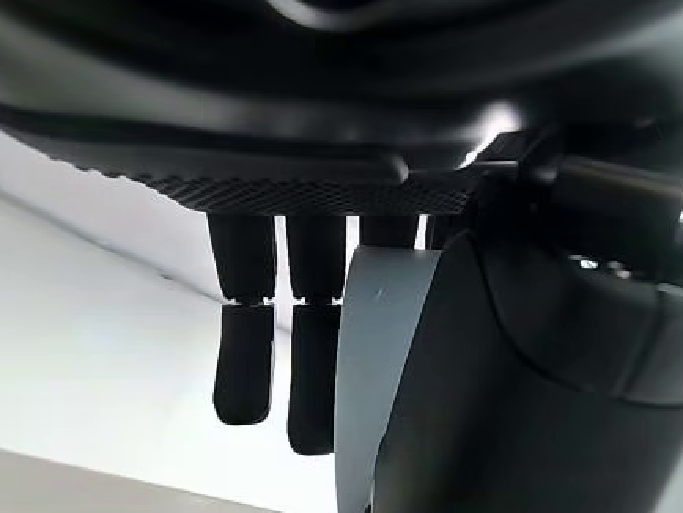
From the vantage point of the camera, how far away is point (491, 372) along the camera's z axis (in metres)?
0.064

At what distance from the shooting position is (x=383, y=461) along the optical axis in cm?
8.4

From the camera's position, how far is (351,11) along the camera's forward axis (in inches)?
2.03

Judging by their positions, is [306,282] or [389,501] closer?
[389,501]

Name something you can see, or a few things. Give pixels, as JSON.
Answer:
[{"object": "cup", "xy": [375, 376]}]

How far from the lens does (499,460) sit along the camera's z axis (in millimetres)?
67

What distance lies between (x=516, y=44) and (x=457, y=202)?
0.038 meters

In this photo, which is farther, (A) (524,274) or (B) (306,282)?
(B) (306,282)

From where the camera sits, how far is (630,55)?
0.050m

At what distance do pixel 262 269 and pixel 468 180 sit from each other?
7.4 centimetres

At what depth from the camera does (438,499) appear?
7.3 centimetres

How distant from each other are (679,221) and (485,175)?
0.087 ft

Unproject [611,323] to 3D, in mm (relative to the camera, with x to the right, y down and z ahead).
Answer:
(34, 8, 57)

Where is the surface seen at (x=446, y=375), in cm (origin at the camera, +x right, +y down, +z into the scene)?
(1.6, 1.8, 7.2)

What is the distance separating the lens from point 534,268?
6.0 centimetres

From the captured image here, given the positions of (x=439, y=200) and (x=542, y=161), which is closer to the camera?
(x=542, y=161)

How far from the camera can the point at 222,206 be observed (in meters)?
0.098

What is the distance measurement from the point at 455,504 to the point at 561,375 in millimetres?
28
